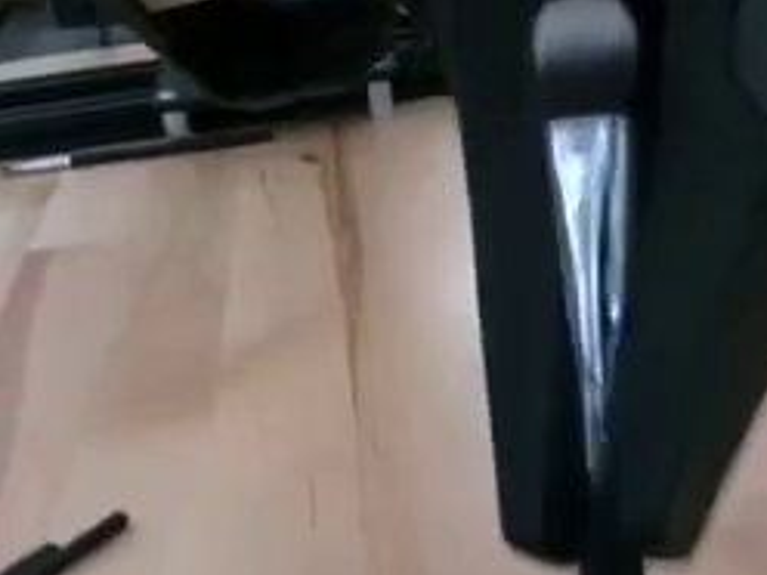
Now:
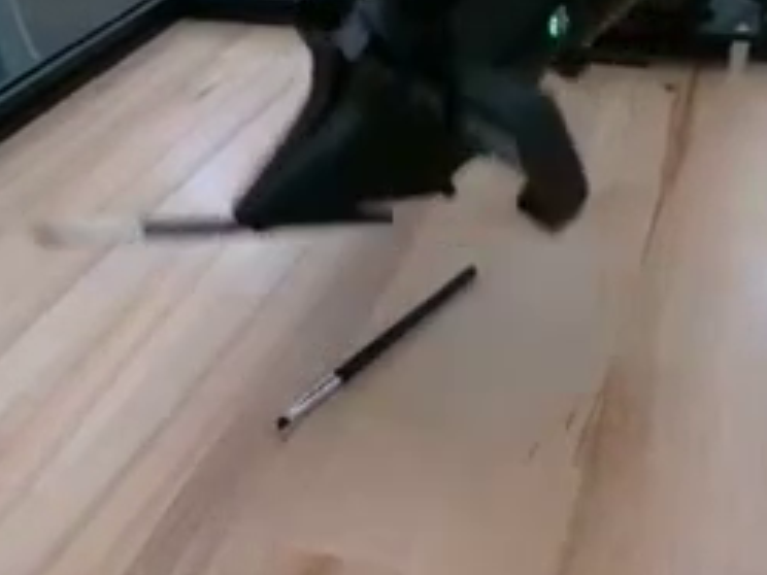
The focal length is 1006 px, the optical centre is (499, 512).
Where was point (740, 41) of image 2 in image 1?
[378, 81]
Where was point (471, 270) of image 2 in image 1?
[101, 522]
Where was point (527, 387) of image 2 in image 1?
out of view
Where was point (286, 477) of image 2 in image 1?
out of view
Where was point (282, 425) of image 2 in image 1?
out of view
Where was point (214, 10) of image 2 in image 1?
out of view
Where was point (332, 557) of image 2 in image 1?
out of view
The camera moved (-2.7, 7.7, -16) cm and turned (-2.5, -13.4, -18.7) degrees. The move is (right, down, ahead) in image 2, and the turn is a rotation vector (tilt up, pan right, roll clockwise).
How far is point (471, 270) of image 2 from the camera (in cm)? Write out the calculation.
Match in image 1: (101, 522)
Lens distortion: small
With the camera's turn undone = (101, 522) rotated by (2.5, 13.4, 18.7) degrees = (373, 395)
Disparity in y = 395 - 270 = 125 px
Pixels from centre = 395 - 512 = -117 px
Depth = (focal length · move down - pixels from centre · move ahead) / disparity = (1006 · 7.7 - (-117) · (-16)) / 125 = (7746.2 - 1872) / 125 = 5874.2 / 125 = 47.0 cm
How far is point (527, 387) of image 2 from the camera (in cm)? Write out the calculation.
Match in image 1: out of view, so can't triangulate
Estimated depth ≈ 40.9 cm
